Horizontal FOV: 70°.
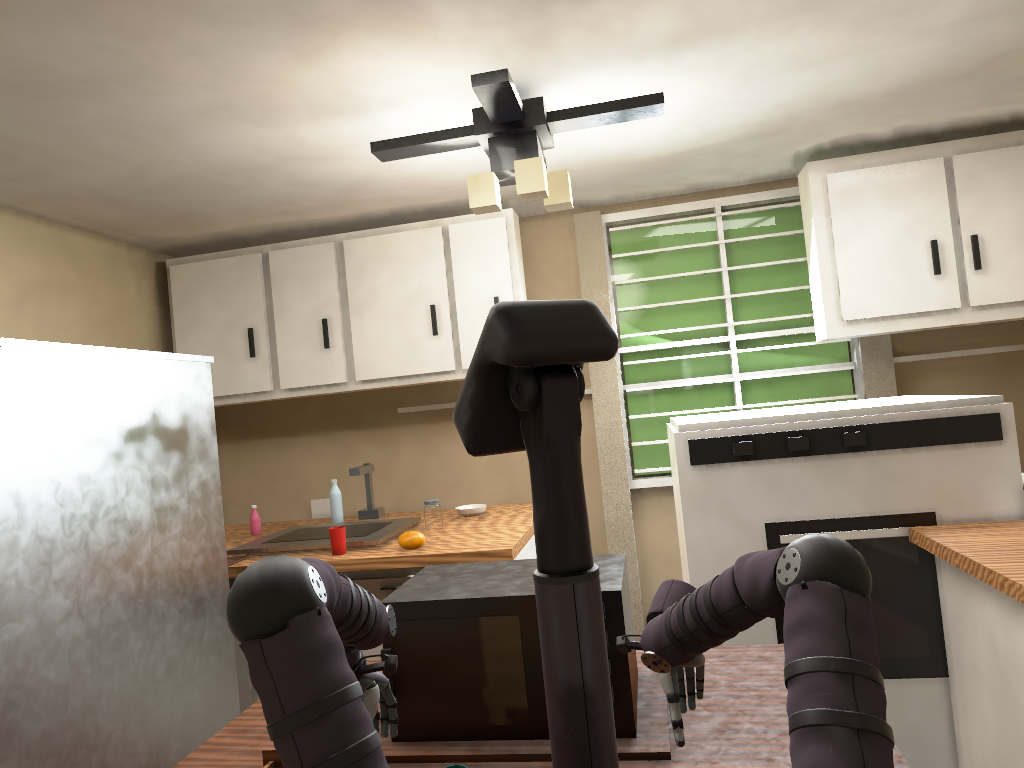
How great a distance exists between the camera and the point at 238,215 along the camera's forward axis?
12.770 feet

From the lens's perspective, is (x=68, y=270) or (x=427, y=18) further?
(x=68, y=270)

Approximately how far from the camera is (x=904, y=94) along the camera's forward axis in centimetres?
311.8

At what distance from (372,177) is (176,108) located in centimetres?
106.3

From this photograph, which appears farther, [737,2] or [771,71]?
[771,71]

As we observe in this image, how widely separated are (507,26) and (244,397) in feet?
9.189

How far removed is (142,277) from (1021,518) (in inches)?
177.46

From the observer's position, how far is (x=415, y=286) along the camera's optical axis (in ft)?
13.269

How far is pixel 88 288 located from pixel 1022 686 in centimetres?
435.6

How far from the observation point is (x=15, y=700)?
196.0cm

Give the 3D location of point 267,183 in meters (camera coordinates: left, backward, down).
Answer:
(1.155, -3.438, -0.947)

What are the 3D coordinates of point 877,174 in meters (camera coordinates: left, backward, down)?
(-1.810, -3.603, -1.038)

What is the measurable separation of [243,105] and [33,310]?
1.750m

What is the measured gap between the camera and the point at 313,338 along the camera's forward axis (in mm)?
4149

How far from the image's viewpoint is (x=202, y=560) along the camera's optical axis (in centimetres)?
282.0

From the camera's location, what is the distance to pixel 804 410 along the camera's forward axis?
118.65 inches

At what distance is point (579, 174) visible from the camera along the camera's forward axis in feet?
12.374

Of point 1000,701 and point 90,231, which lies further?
point 90,231

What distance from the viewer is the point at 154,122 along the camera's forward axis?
266.5 cm

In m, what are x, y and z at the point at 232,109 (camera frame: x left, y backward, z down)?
(1.007, -2.622, -0.989)

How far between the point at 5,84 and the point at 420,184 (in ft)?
5.879

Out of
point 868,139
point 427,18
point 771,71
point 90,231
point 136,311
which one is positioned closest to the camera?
point 427,18

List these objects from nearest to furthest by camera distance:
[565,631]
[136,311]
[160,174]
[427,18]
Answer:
1. [565,631]
2. [427,18]
3. [160,174]
4. [136,311]
